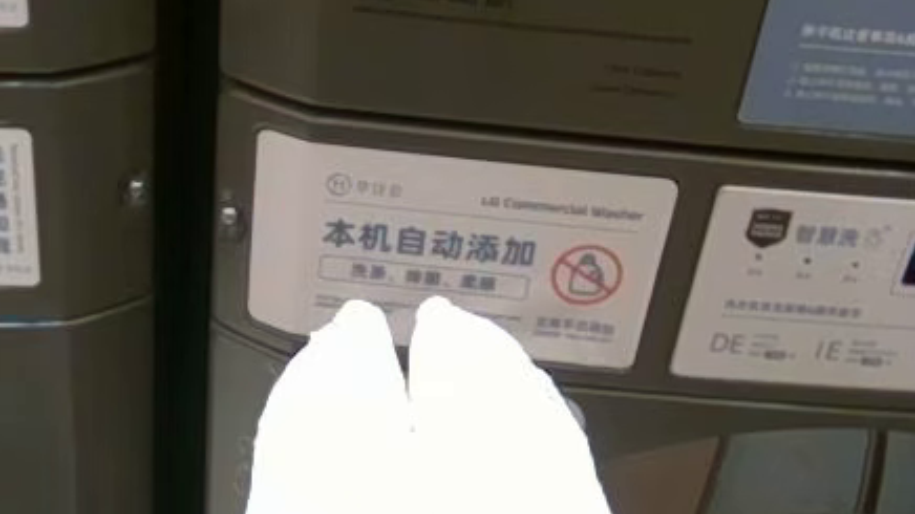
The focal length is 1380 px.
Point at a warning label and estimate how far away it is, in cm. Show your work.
Position in the image: (393, 227)
Opposite edges: (252, 228), (648, 277)
Apparent span = sqrt((648 - 252)^2 + (277 - 228)^2) = 399 px
Physical span ≈ 18.7 cm
Distance = focal length * physical span / apparent span = 1380 * 18.7 / 399 = 64.7 cm
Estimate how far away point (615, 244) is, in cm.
63.5
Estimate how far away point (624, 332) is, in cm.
66.5
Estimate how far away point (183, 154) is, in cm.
70.1
